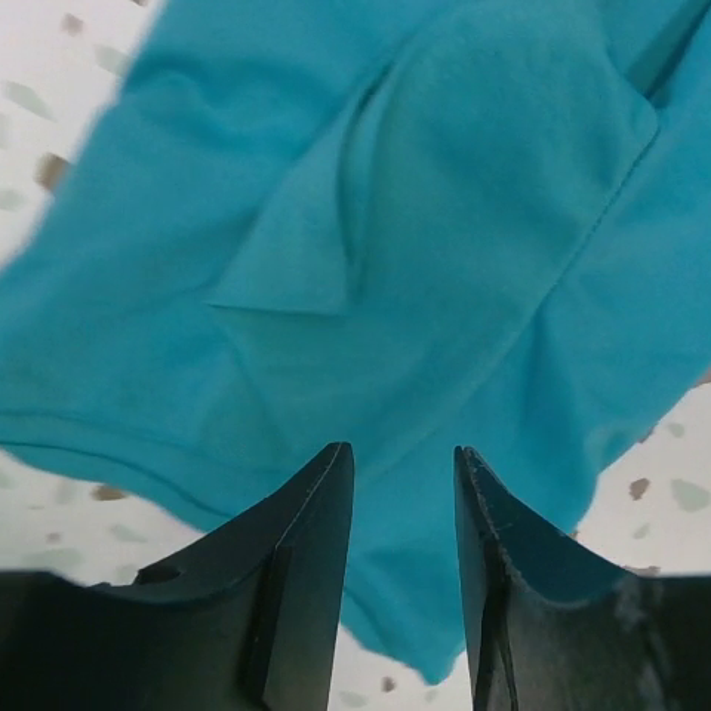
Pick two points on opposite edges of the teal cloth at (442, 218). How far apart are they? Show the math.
Actual span ≈ 22.4 cm
Opposite edges: (155, 28), (690, 383)
Span in pixels = √((690 − 155)² + (383 − 28)²) = 642 px
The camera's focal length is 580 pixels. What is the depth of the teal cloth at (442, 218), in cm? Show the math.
Depth = focal length × actual span / span in pixels = 580 × 22.4 / 642 = 20.2 cm
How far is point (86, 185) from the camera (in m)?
0.189
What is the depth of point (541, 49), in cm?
16.9
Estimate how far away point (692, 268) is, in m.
0.212
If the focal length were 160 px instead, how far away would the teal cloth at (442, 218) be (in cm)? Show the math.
Depth = focal length × actual span / span in pixels = 160 × 22.4 / 642 = 5.6 cm
